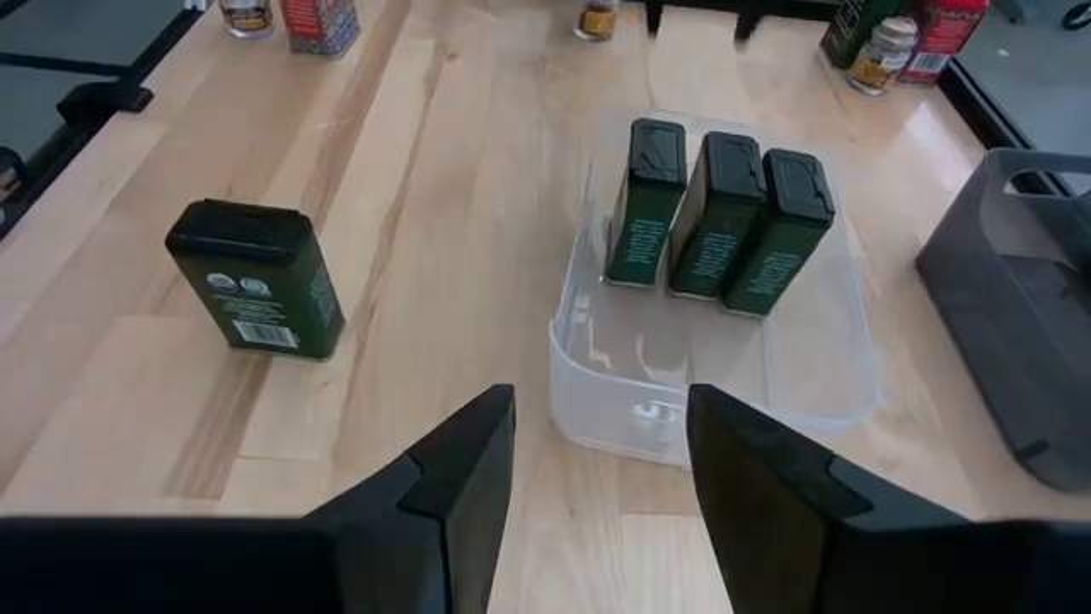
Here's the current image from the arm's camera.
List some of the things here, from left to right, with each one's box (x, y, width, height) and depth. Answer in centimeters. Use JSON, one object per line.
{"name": "green spice tin", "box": [165, 200, 179, 160], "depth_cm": 24.5}
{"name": "clear plastic bin", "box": [549, 111, 334, 356], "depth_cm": 31.7}
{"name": "green spice tin", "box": [605, 118, 82, 169], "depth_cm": 28.6}
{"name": "green spice tin", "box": [668, 131, 99, 167], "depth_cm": 28.4}
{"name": "green spice tin", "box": [723, 150, 112, 166], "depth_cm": 28.0}
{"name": "glass spice jar", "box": [846, 17, 71, 79], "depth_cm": 49.2}
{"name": "gray plastic basket", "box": [917, 148, 174, 343], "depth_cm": 30.2}

